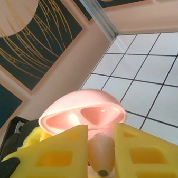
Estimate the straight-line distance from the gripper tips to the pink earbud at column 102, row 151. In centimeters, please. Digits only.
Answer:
1
